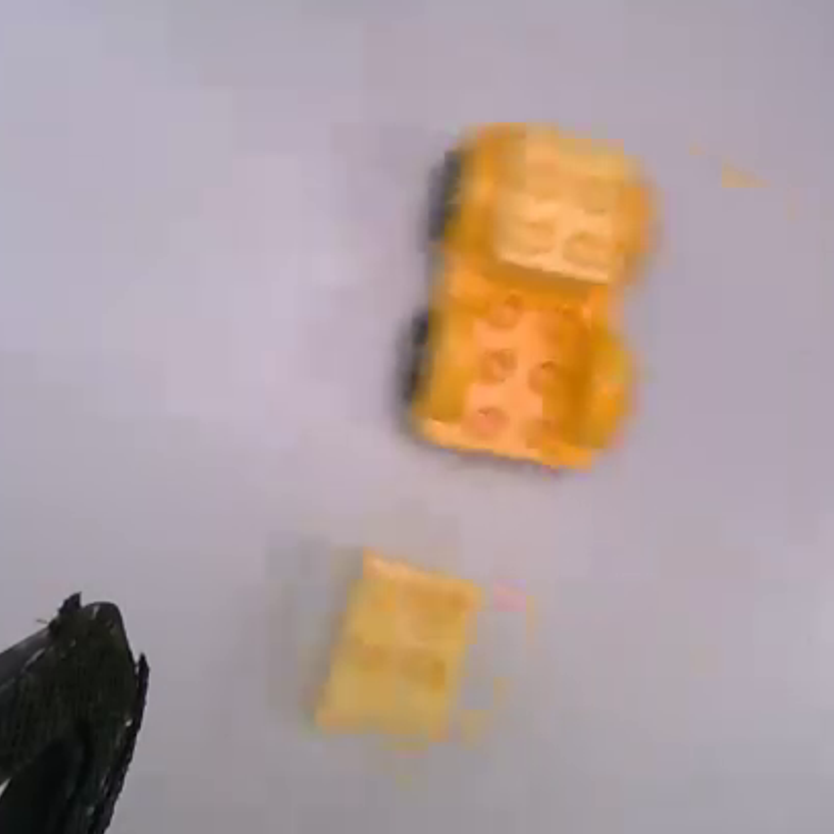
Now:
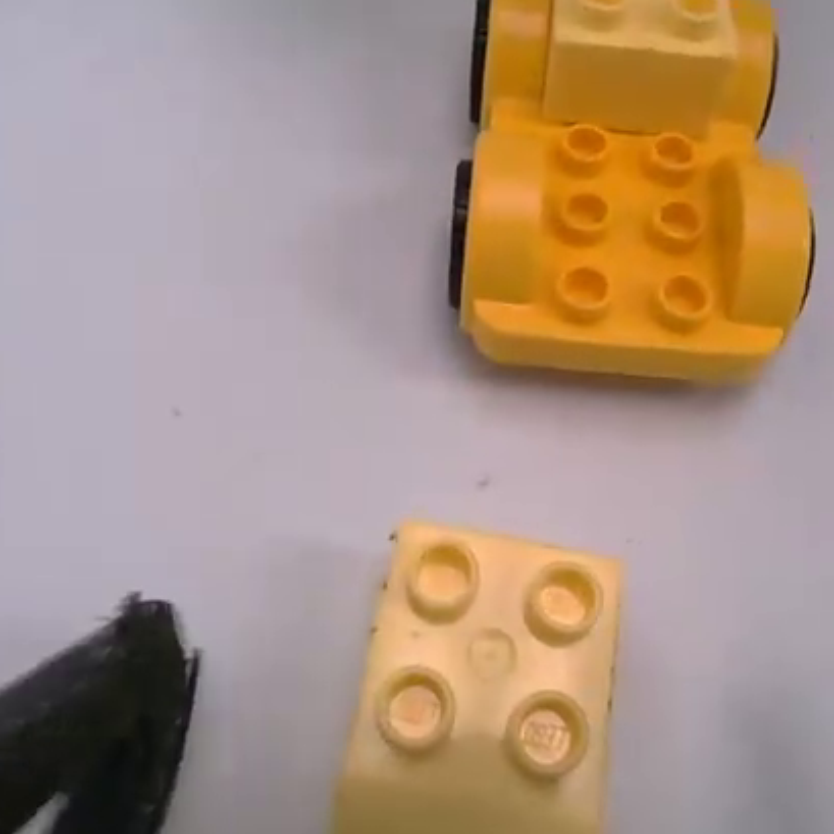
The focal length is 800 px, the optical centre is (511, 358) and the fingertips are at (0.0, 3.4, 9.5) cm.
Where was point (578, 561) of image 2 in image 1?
[455, 590]
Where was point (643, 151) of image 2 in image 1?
[544, 314]
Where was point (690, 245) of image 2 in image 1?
[558, 393]
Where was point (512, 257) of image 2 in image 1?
[450, 404]
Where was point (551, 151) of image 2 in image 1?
[485, 310]
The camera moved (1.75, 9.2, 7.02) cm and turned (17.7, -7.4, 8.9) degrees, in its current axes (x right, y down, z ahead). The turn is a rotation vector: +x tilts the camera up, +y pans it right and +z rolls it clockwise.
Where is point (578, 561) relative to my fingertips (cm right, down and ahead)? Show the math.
In image 1: (455, 590)
Lens distortion: small
Corrected for the turn = (455, 590) rotated by (-17.7, 7.4, -8.9) degrees = (622, 894)
Disparity in y = 894 - 561 = 333 px
Pixels from centre = 894 - 358 = 536 px
Depth = (focal length * move down - pixels from centre * move ahead) / disparity = (800 * 9.2 - 536 * 7.02) / 333 = (7360 - 3762.72) / 333 = 3597.28 / 333 = 10.8 cm
Right of the camera = (x - centre x) * depth / focal length = (578 - 511) * 10.8 / 800 = 0.9 cm
Down from the camera = (y - centre y) * depth / focal length = (561 - 358) * 10.8 / 800 = 2.7 cm
Offset = (right, down, depth) - fingertips = (0.9, 2.7, 10.8) - (0.0, 3.4, 9.5) = (0.9, -0.7, 1.3) cm
Would closing now pinch that exact spot? maybe
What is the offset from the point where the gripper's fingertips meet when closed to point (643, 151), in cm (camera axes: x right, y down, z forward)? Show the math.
In image 1: (544, 314)
Lens distortion: small
Corrected for the turn = (544, 314) rotated by (-17.7, 7.4, -8.9) degrees = (664, 553)
Disparity in y = 553 - 151 = 402 px
Pixels from centre = 553 - 358 = 195 px
Depth = (focal length * move down - pixels from centre * move ahead) / disparity = (800 * 9.2 - 195 * 7.02) / 402 = (7360 - 1368.9) / 402 = 5991.1 / 402 = 14.9 cm
Right of the camera = (x - centre x) * depth / focal length = (643 - 511) * 14.9 / 800 = 2.5 cm
Down from the camera = (y - centre y) * depth / focal length = (151 - 358) * 14.9 / 800 = -3.9 cm
Offset = (right, down, depth) - fingertips = (2.5, -3.9, 14.9) - (0.0, 3.4, 9.5) = (2.5, -7.3, 5.4) cm
Would closing now pinch that exact spot? no
